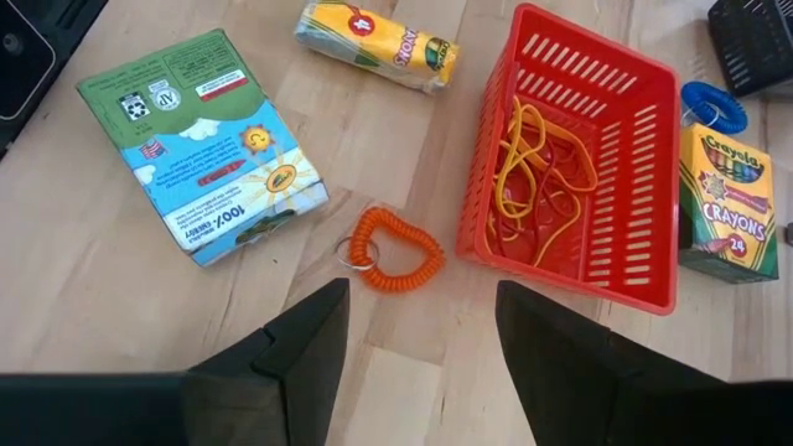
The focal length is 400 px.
wondering how long the flat green-and-blue printed packet at (205,143) is roughly 10.3 cm
Tell me how wide the flat green-and-blue printed packet at (205,143) is. roughly 7.2 cm
Order the small yellow wrapped crayon pack at (378,43) and the yellow-green crayon box at (734,205) by distance to the camera: which is closest? the small yellow wrapped crayon pack
